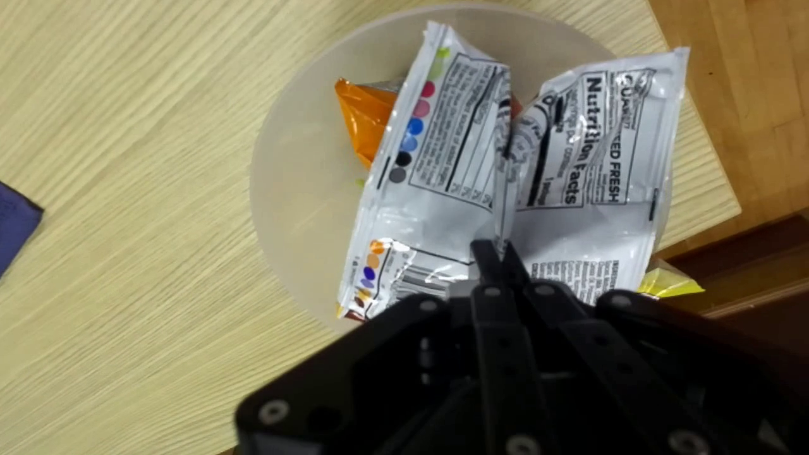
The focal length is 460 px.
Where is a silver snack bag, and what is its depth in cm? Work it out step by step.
Position in the image: (437, 220)
Endpoints: (372, 165), (501, 197)
Apparent span = √((501 - 372)² + (197 - 165)²) = 133 px
Physical span ≈ 4.7 cm
Depth = focal length · physical span / apparent span = 460 · 4.7 / 133 = 16.3 cm
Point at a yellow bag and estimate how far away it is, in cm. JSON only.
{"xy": [669, 282], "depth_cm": 22.5}
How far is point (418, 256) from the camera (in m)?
0.18
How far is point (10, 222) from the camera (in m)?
0.35
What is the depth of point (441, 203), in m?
0.17
